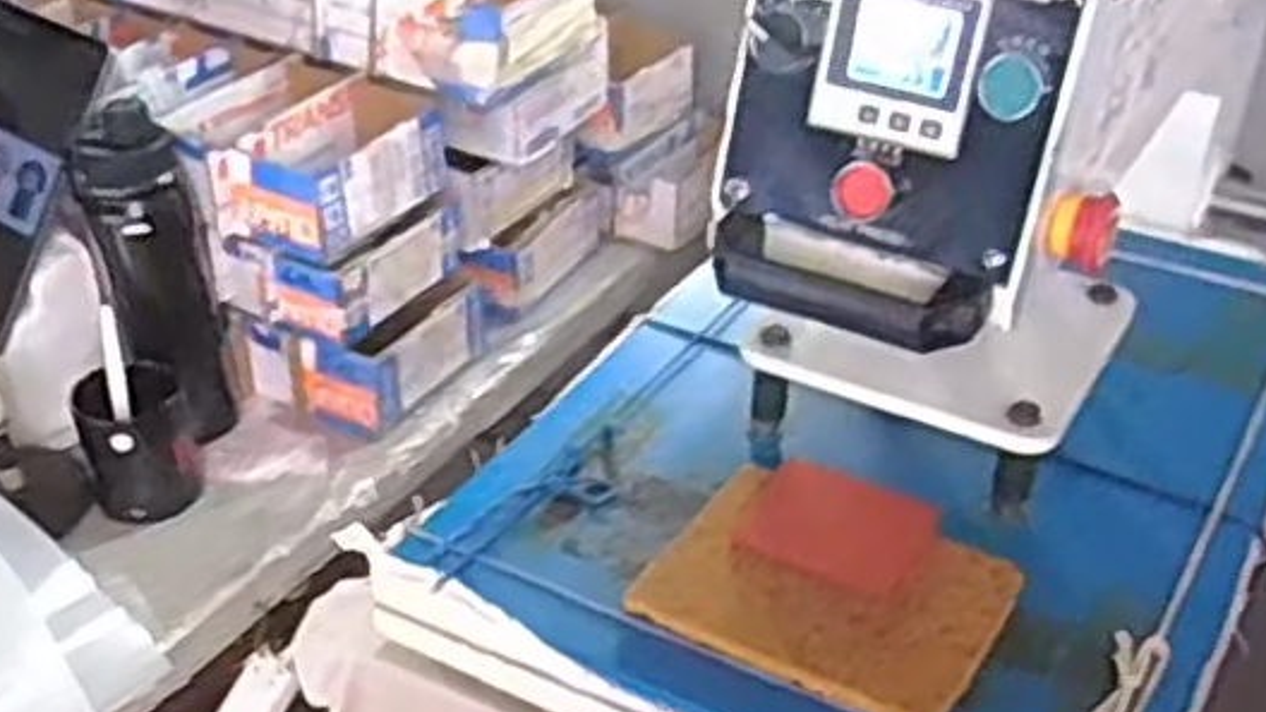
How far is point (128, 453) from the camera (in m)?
1.10
